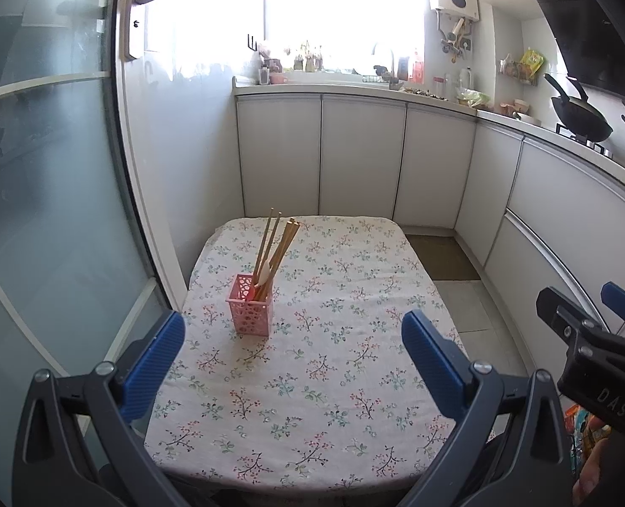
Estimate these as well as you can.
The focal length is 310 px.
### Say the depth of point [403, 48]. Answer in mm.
around 1249 millimeters

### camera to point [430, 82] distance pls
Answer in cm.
around 130.6 centimeters

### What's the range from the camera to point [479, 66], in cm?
around 109.6 centimeters

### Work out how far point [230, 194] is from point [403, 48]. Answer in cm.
around 149.3 centimeters

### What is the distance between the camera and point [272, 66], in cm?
around 129.6 centimeters

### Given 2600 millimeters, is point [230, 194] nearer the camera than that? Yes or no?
yes

